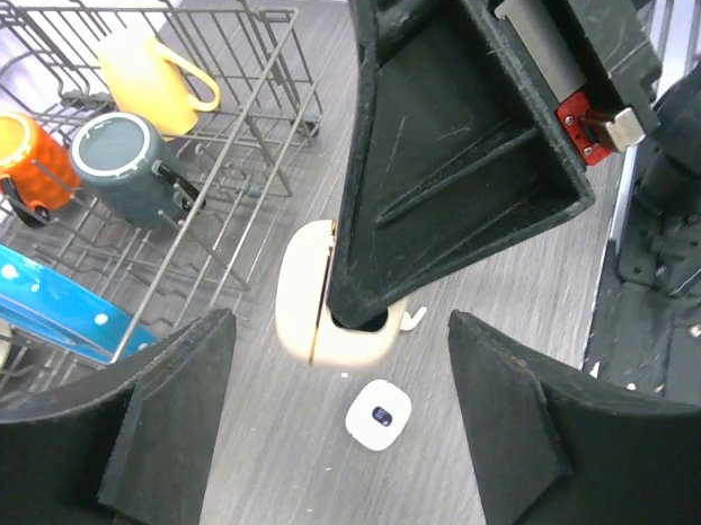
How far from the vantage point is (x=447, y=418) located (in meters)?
0.37

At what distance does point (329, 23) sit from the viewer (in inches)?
25.43

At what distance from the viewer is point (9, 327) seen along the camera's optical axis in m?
0.45

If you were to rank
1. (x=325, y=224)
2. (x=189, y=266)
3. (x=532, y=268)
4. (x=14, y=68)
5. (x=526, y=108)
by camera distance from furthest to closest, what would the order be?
(x=14, y=68) > (x=189, y=266) > (x=532, y=268) > (x=325, y=224) > (x=526, y=108)

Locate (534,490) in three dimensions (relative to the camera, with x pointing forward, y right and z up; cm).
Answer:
(8.2, 3.5, -4.3)

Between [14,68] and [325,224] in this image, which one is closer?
[325,224]

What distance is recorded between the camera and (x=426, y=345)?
1.320 ft

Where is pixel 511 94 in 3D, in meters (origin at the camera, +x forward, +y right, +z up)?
(0.102, 0.037, 0.039)

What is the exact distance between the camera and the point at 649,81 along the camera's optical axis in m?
0.10

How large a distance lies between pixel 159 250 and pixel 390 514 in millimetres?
348

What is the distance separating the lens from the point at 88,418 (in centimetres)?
6.5

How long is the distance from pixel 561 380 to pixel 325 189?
440 mm

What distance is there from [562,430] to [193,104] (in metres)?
0.54

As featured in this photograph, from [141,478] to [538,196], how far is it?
112 mm

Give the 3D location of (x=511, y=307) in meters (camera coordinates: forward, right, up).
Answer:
(0.404, 0.147, -0.041)

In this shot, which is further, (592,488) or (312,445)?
(312,445)

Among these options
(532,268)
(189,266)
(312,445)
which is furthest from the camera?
(189,266)

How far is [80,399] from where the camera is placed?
0.246 ft

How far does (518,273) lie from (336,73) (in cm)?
36.2

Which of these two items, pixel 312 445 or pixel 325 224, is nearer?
pixel 325 224

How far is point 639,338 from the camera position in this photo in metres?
0.37

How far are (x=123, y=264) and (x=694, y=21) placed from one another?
0.72 meters

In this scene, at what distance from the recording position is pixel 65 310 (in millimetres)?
273
